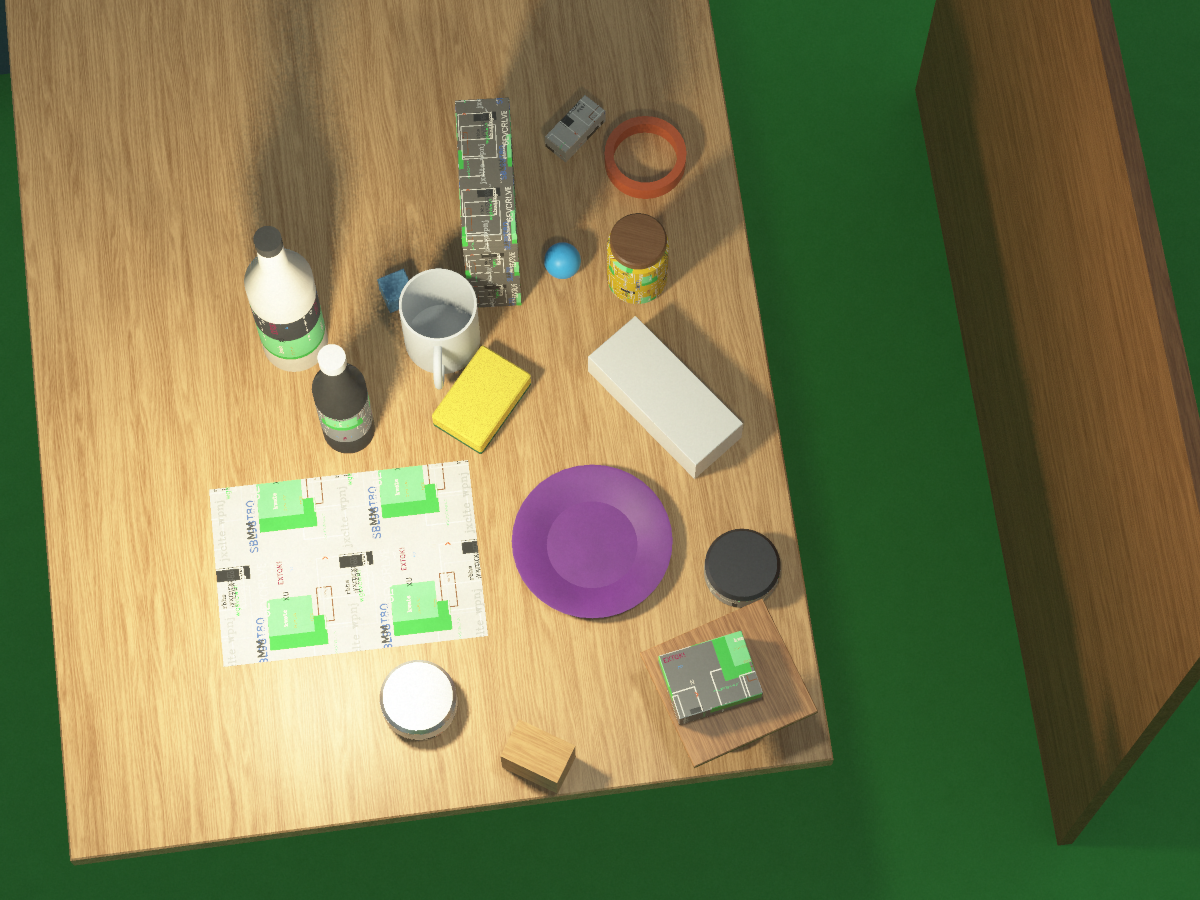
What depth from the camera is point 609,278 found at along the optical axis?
3366 mm

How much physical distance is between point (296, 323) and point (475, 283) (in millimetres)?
220

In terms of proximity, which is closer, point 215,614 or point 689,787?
point 215,614

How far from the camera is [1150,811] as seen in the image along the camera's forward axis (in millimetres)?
3869

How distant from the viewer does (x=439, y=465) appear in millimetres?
3325

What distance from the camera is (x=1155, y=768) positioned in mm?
3888

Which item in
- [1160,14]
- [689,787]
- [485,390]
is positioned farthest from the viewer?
[1160,14]

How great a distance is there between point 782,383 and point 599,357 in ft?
2.607

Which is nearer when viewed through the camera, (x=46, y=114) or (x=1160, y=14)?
(x=46, y=114)

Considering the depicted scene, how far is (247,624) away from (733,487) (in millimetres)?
572

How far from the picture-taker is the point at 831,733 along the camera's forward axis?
3903 mm

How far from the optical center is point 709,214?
3.428 meters

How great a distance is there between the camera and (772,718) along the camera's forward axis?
3.107 meters

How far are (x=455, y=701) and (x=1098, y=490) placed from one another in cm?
77.4

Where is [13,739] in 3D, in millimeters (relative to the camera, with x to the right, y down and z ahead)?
(-787, 389, 3900)

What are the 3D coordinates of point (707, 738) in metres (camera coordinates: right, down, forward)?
(0.115, 0.308, 3.100)

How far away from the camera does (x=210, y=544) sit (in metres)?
3.294
